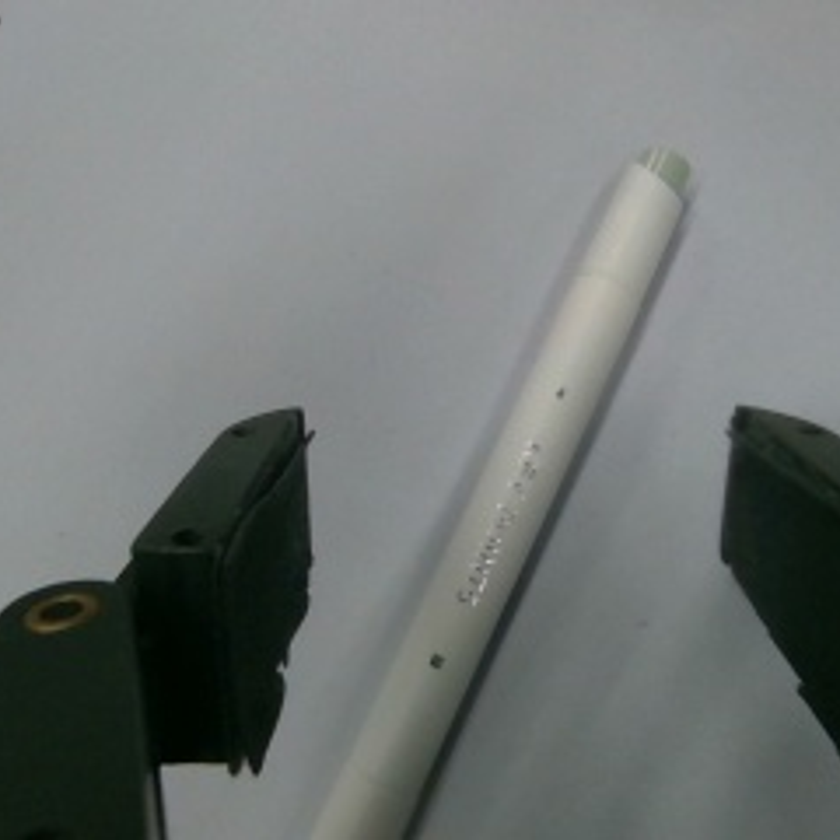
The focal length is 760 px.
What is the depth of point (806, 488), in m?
0.080
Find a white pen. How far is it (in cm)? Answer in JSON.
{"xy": [519, 509], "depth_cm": 12.4}
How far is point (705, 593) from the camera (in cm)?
12.2
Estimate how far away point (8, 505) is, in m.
0.164
